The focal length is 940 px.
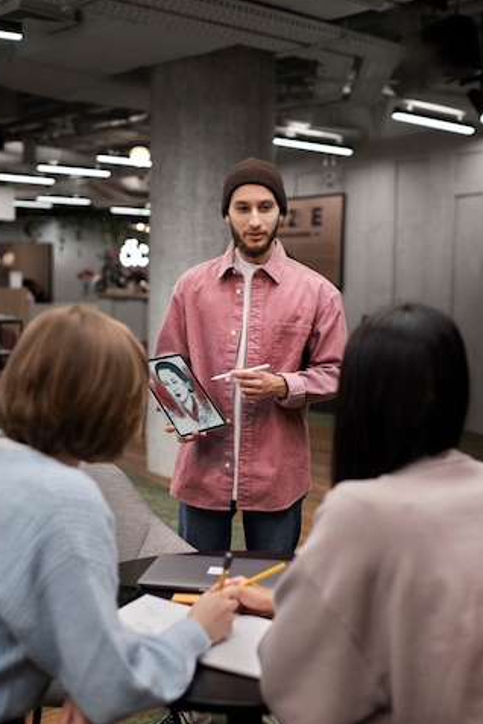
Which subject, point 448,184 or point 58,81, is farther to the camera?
point 448,184

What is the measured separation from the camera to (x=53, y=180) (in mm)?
16994

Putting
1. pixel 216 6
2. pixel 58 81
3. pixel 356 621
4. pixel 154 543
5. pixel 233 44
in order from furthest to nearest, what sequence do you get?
pixel 58 81
pixel 233 44
pixel 216 6
pixel 154 543
pixel 356 621

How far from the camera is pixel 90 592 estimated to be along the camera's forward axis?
1.39 m

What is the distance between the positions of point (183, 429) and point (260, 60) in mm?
4686

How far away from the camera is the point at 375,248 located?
11322 mm

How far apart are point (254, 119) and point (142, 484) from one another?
9.06 ft

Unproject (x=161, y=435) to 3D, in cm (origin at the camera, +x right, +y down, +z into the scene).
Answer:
(-61, 57, 723)

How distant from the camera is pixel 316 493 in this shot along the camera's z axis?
6.80 meters

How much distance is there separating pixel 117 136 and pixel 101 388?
11.3m

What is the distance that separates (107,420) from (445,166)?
30.9ft

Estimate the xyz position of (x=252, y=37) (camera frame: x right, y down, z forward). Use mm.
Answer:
(73, -2103, 6202)

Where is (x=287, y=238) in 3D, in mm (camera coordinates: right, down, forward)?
(612, -1636, 12572)

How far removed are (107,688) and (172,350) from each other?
169 cm

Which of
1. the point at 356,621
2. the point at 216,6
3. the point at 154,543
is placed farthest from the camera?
the point at 216,6

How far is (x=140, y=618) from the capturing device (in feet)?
6.05

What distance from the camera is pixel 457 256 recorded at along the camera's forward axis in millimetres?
10288

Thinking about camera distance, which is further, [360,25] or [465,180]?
[465,180]

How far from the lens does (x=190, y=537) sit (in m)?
2.97

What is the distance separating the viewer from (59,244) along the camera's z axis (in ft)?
80.8

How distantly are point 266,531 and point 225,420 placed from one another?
0.40 meters

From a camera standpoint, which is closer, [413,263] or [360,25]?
[360,25]

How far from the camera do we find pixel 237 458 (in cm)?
288
